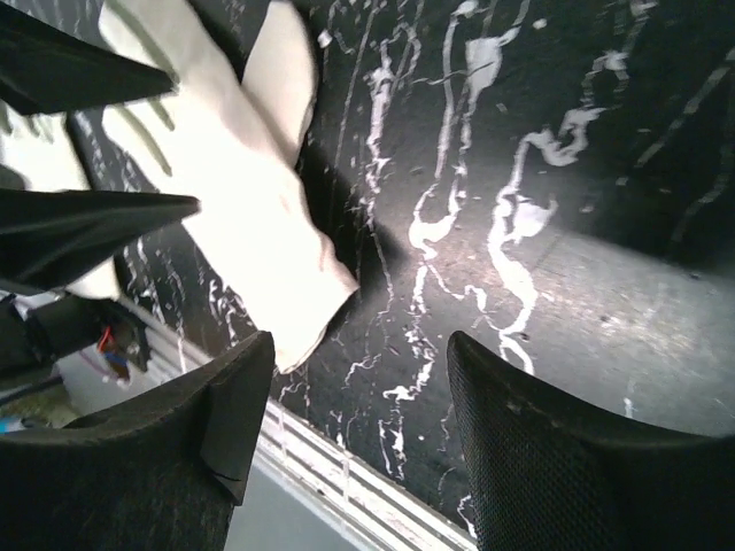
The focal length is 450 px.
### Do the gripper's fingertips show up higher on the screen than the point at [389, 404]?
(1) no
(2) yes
2

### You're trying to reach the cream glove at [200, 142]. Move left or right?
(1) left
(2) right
1

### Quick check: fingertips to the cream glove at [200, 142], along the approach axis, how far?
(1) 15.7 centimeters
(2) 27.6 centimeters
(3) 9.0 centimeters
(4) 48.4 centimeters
1

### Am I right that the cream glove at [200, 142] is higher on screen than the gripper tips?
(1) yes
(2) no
1

